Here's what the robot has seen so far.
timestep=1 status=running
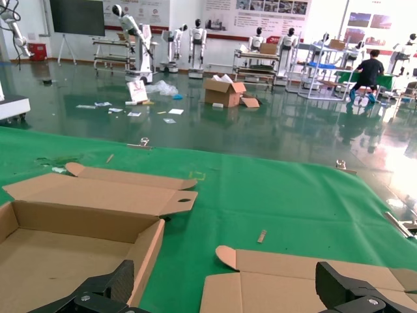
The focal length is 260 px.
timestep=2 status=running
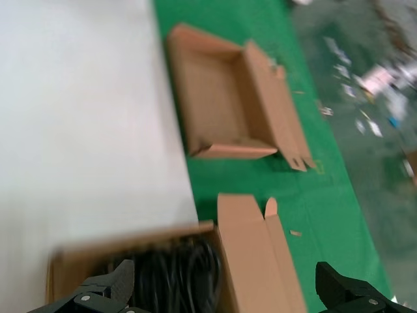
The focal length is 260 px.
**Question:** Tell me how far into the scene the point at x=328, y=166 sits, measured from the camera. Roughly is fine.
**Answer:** 0.7 m

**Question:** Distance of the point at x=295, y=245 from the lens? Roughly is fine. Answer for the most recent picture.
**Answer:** 0.5 m

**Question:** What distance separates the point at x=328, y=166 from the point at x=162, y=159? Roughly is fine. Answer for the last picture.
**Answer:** 0.5 m

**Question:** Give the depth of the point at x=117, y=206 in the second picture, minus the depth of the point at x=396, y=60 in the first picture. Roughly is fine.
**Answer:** -4.1 m

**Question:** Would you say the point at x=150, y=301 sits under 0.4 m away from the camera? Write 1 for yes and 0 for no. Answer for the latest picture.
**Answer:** 1

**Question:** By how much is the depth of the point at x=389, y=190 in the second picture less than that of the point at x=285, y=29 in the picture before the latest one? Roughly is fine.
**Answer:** 2.2 m

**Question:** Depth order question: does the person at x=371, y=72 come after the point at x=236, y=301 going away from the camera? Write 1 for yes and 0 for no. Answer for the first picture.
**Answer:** 1

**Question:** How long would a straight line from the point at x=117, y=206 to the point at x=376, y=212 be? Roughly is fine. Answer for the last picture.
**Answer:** 2.8 m

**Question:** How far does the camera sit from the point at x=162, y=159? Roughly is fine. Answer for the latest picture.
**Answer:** 0.4 m

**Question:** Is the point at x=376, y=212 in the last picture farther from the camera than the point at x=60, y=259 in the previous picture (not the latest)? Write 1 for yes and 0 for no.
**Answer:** 1

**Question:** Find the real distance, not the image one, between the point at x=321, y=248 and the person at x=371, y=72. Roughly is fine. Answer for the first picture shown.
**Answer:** 5.0 m

